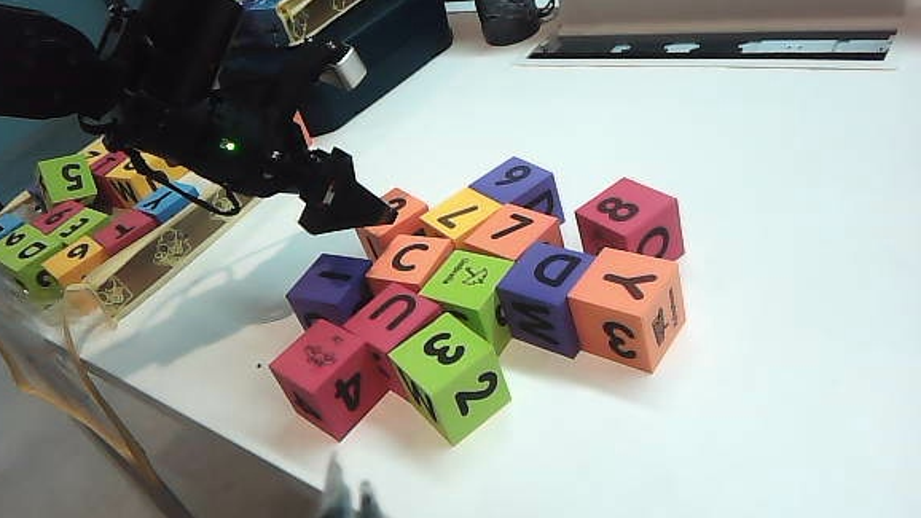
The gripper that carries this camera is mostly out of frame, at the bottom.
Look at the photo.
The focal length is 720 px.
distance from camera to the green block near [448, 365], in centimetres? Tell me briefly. Close to 44.1 centimetres.
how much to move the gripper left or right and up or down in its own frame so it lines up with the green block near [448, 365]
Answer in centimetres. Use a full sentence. Move the gripper 2.0 centimetres to the right and 22.2 centimetres down.
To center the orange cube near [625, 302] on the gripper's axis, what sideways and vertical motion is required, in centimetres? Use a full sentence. The gripper should go 12.6 centimetres to the right and 18.7 centimetres down.
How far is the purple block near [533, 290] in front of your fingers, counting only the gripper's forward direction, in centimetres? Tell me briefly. 31.7 centimetres ahead.
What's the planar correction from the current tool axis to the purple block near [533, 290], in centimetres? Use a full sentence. Move the gripper 7.5 centimetres to the right and 20.1 centimetres down.
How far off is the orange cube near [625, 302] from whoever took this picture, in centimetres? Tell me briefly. The orange cube near [625, 302] sits about 43.7 centimetres away.
